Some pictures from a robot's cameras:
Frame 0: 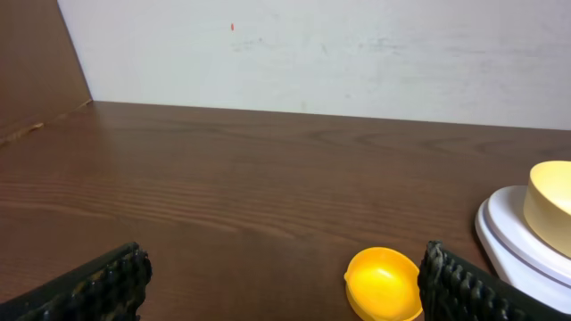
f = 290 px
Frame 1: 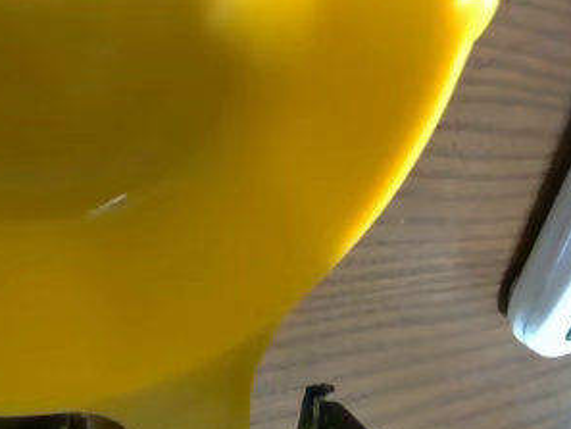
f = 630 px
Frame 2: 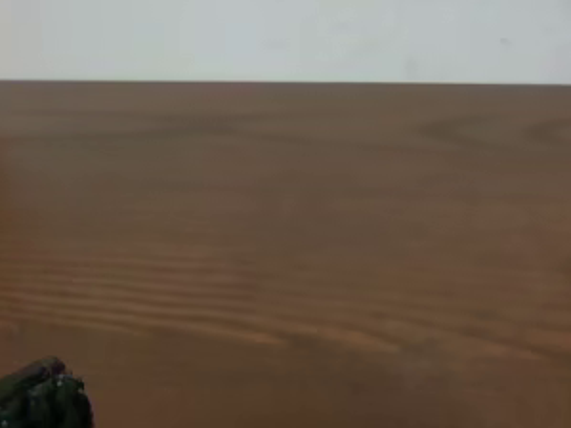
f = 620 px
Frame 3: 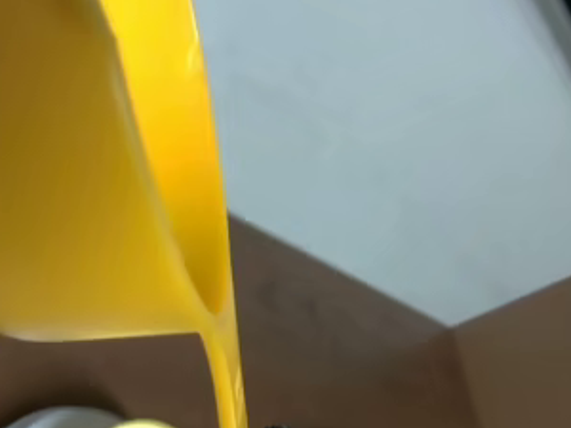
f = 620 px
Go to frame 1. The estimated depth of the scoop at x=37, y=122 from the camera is seven centimetres.
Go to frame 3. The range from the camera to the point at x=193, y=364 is fifty-three centimetres.
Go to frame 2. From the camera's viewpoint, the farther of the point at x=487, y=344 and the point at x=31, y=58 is the point at x=31, y=58.
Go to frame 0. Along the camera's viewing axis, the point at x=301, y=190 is thirty-nine centimetres out.
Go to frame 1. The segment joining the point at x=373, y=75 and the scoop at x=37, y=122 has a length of four centimetres.
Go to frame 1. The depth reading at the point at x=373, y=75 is eight centimetres.
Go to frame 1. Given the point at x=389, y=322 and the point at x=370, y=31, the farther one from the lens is the point at x=389, y=322.
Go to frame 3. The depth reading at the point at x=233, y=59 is fifty-two centimetres.
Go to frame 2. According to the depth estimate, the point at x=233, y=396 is thirty centimetres from the camera.
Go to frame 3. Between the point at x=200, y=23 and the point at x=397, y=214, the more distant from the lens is the point at x=397, y=214.
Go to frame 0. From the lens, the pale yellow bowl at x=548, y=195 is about twenty-five centimetres away.
